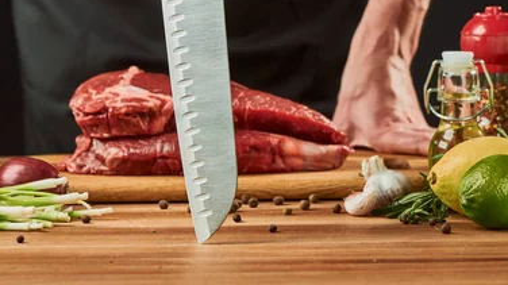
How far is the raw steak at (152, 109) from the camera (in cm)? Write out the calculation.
Opposite edges: (69, 109), (326, 116)
True span ≈ 21.0 cm
Span in the image = √((326 - 69)² + (116 - 109)²) = 257 px
Focal length ≈ 2120 px
Depth = focal length · true span / span in the image = 2120 · 21.0 / 257 = 173.2 cm
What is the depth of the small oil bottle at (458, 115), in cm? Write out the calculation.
Opposite edges: (471, 52), (430, 166)
True span ≈ 9.3 cm
Span in the image = √((471 - 430)² + (166 - 52)²) = 121 px
Depth = focal length · true span / span in the image = 2120 · 9.3 / 121 = 162.9 cm
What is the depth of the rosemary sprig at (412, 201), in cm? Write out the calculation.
Opposite edges: (377, 214), (425, 174)
True span ≈ 4.6 cm
Span in the image = √((425 - 377)² + (214 - 174)²) = 62 px
Depth = focal length · true span / span in the image = 2120 · 4.6 / 62 = 157.3 cm
